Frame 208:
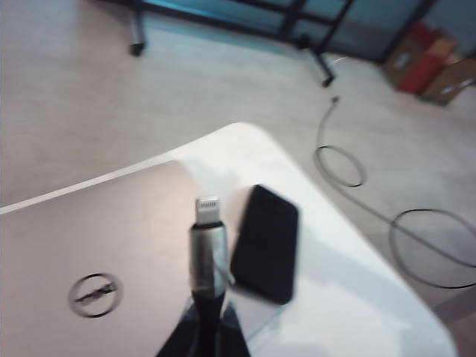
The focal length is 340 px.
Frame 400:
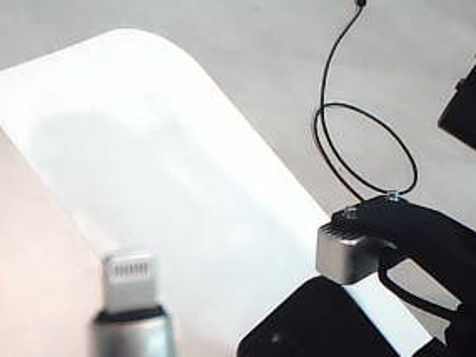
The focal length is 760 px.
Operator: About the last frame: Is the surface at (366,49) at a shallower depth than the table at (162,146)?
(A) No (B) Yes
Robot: (A)
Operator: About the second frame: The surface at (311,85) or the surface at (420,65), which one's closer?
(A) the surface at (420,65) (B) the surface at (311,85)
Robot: (B)
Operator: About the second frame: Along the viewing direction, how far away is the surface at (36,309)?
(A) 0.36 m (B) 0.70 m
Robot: (A)
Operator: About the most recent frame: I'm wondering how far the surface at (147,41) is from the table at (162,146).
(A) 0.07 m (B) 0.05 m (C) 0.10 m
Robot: (C)
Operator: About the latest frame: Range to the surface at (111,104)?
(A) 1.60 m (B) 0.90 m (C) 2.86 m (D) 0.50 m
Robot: (D)
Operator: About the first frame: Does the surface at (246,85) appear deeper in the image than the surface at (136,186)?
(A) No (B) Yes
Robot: (B)
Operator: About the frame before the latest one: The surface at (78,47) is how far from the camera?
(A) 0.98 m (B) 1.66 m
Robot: (B)
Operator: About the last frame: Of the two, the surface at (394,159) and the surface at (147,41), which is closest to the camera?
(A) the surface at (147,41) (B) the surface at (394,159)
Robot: (A)
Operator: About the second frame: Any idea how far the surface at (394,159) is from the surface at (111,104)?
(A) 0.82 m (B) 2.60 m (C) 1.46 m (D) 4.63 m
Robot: (C)
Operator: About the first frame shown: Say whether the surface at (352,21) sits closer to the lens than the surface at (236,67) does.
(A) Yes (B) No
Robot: (B)
